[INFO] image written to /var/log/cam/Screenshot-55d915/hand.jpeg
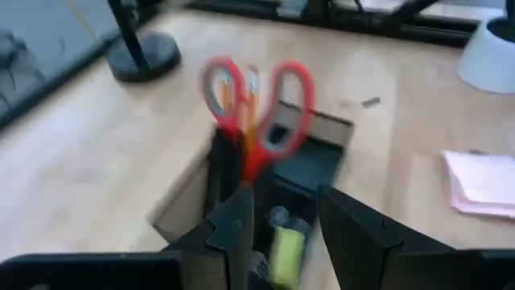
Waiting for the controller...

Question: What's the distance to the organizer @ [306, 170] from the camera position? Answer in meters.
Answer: 0.326 m

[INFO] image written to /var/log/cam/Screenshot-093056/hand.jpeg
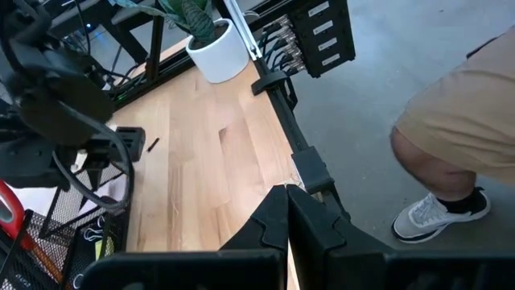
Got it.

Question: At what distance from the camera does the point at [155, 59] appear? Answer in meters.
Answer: 0.560 m

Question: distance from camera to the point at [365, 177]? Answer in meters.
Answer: 1.110 m

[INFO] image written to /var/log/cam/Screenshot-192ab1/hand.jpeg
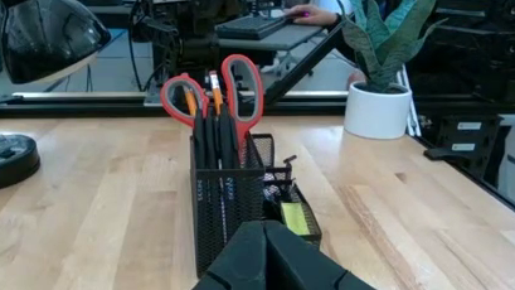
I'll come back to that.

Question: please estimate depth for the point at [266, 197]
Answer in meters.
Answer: 0.414 m

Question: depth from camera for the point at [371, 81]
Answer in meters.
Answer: 0.683 m

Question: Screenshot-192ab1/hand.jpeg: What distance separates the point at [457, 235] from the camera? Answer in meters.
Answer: 0.424 m

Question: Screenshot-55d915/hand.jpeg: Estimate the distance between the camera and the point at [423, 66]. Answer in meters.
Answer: 0.452 m

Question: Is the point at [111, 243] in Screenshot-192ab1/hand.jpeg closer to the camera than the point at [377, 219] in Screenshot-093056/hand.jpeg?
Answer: Yep

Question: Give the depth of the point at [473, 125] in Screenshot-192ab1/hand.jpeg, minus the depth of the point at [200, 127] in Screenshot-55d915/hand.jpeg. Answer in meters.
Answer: 0.435 m

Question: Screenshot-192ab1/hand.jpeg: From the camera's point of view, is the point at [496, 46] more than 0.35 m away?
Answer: Yep

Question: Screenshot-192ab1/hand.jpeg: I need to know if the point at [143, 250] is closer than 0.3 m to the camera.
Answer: Nope

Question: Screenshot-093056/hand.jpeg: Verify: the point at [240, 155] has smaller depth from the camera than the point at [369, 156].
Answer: Yep

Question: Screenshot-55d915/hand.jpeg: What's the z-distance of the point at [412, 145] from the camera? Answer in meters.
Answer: 0.343 m

